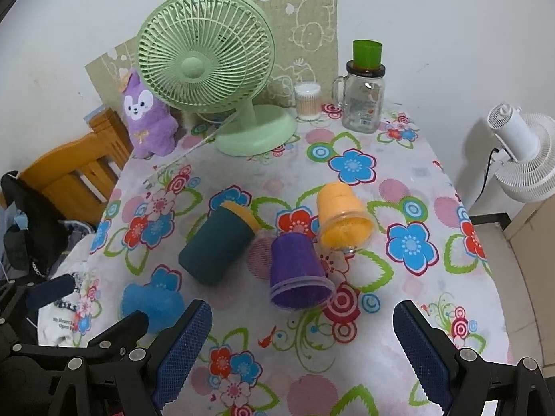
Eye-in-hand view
[request] Does moving the green lid rightward, as the camera sees it, eat into the gap between it and the green desk fan?
[reply] No.
[request] If this photo were rotated 90 degrees clockwise, would the green lid be above or below the green desk fan?
[reply] Below.
